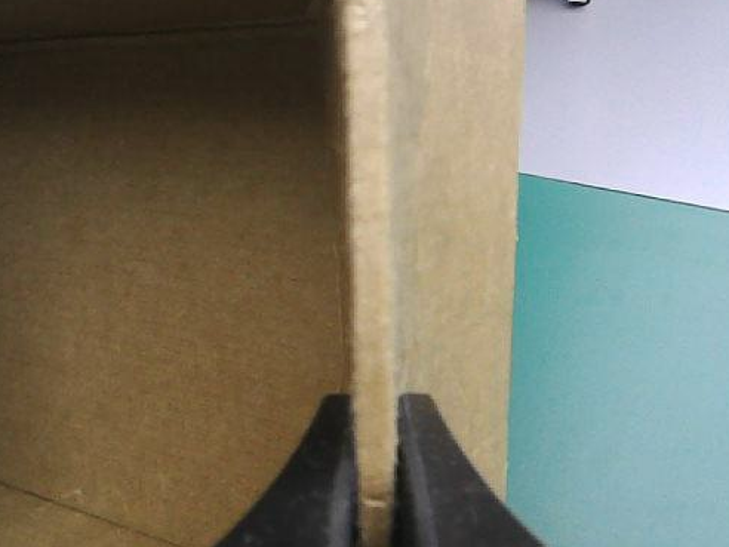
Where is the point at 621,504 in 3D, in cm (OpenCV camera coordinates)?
(16.3, 14.6, 46.9)

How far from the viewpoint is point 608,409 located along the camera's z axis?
0.511 metres

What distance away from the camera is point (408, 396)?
0.117 meters

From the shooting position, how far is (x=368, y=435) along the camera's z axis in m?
0.100

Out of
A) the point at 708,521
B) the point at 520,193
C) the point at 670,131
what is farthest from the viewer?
the point at 670,131

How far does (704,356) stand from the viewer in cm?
52.2

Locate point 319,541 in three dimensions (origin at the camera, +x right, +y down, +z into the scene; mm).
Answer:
(-5, 28, 77)

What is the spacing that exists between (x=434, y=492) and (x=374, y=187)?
0.039 meters

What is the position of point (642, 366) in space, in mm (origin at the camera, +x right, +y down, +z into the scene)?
(199, 67, 527)

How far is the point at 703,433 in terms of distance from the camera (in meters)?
0.488

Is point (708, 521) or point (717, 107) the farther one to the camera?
point (717, 107)

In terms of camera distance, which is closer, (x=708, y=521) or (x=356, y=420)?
(x=356, y=420)

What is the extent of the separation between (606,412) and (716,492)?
8.1cm

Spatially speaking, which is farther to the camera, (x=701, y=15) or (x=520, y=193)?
(x=701, y=15)

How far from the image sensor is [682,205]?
2.018 ft

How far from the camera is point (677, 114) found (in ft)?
7.558

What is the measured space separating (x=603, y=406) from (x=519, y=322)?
0.301 ft

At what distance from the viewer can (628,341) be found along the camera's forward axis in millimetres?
542

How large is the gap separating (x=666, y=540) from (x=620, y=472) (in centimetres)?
4.8

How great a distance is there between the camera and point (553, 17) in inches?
109.07

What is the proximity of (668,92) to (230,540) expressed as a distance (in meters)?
2.583

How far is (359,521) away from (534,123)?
2442mm

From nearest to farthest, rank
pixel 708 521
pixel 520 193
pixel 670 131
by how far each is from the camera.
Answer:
pixel 708 521, pixel 520 193, pixel 670 131
